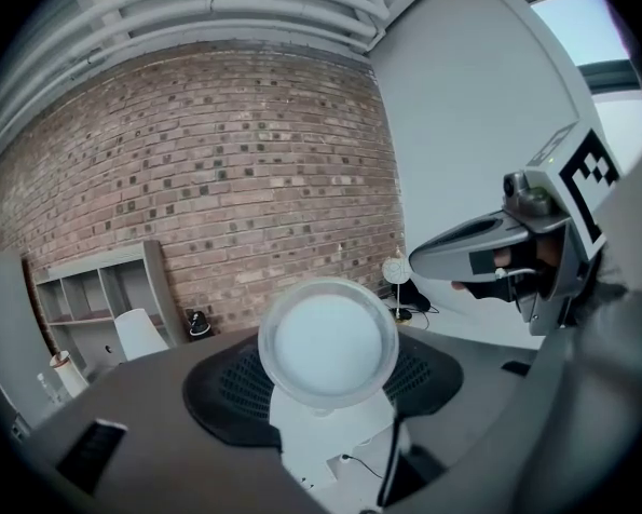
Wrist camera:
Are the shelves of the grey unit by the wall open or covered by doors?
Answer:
The shelves are open, with no doors covering them.
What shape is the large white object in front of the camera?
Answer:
It is round.
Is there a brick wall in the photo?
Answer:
Yes, there is a brick wall in the background.
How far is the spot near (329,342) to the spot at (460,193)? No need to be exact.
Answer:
approximately 40 in
